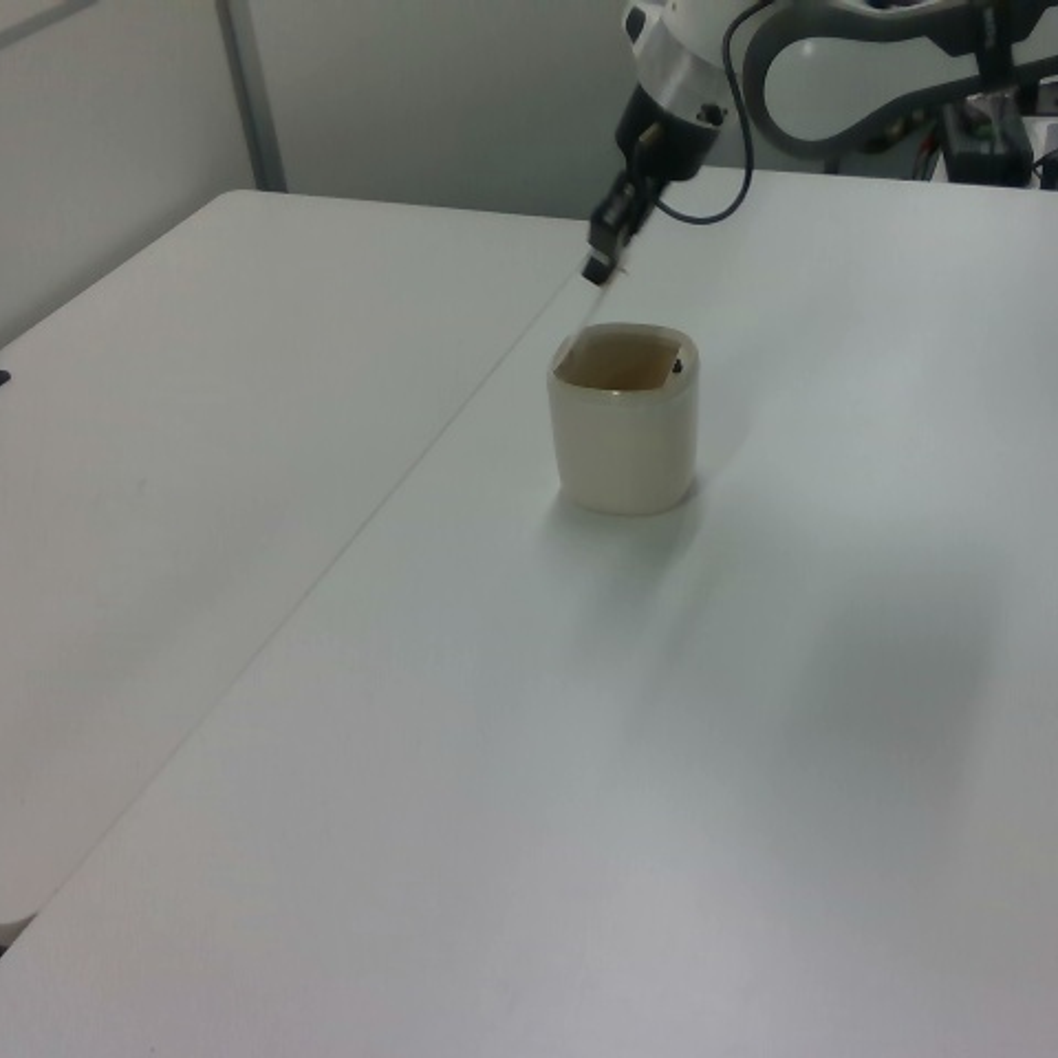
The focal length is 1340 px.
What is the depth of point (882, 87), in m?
0.86
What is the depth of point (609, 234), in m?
1.07
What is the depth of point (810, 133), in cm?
88.7
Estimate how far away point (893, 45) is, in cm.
85.0
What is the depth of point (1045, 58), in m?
0.83
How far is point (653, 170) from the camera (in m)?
1.04
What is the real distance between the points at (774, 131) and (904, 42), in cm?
10.0
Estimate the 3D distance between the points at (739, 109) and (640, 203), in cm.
11.1
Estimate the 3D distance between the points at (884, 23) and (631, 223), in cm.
30.3
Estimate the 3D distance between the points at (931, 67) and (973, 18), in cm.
3.7
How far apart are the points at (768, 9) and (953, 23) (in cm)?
15.5
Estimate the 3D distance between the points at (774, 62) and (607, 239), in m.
0.24
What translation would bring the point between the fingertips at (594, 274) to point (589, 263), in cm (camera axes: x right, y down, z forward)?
-0.4, -0.5, -2.1
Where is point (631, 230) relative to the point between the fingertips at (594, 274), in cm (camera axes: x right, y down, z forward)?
3.0, -2.5, -5.8
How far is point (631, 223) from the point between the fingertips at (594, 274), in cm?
7.2
